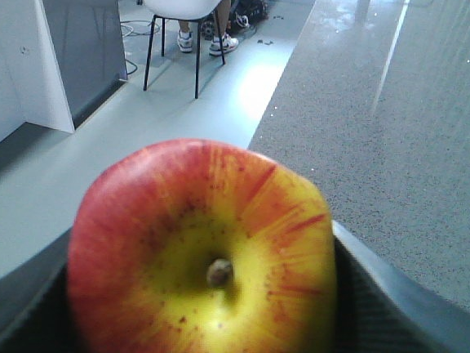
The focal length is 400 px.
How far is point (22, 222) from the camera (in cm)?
177.3
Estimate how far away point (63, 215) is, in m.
1.806
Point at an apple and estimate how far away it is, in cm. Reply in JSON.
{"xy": [202, 247], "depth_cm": 9.0}
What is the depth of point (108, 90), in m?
2.584
